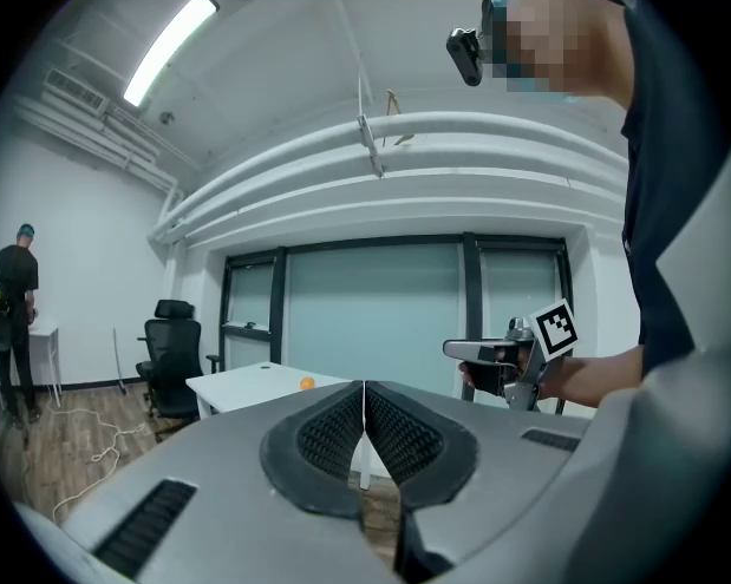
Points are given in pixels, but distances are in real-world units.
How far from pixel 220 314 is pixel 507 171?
3.10 meters

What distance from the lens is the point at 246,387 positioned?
75.4cm

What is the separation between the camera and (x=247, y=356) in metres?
1.76

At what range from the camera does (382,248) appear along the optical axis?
1.52 m

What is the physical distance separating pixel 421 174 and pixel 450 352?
1171mm

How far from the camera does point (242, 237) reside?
1.52m

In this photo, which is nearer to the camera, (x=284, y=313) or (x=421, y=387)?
(x=421, y=387)

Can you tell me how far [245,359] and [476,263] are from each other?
8.279 ft

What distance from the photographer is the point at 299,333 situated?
1.63 metres

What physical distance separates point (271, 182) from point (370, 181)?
2.269 ft

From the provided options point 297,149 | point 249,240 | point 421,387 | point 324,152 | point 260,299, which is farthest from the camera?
point 260,299

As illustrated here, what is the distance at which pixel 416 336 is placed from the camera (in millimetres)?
1353

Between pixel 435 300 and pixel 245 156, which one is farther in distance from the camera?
pixel 245 156

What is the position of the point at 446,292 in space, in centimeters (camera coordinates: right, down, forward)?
(64.2, -0.1, 133.4)

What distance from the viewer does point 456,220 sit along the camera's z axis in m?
1.09

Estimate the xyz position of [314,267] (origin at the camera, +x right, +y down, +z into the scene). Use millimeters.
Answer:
(-489, -240, 1667)

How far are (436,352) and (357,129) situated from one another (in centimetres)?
152.3

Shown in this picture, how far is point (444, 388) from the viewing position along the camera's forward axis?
48.96 inches

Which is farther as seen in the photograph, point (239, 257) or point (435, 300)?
point (239, 257)

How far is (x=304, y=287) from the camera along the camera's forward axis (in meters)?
1.67

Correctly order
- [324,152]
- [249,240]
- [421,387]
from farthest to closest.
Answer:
[249,240]
[421,387]
[324,152]

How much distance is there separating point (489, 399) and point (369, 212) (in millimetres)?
1667

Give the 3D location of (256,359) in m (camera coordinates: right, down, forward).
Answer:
(-1.206, 0.750, 1.724)
